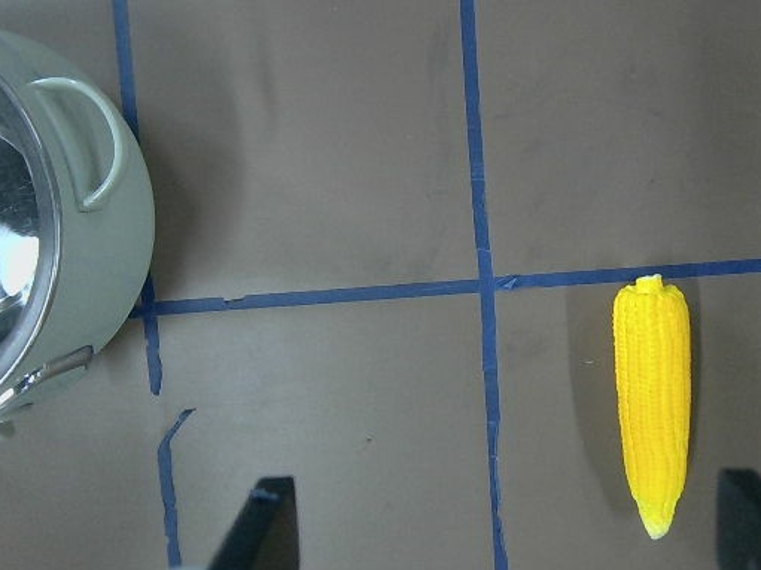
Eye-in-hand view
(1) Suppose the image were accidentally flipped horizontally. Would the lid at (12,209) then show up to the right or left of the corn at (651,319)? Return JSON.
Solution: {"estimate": "right"}
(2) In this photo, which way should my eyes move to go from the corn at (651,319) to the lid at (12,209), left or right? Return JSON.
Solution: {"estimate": "left"}
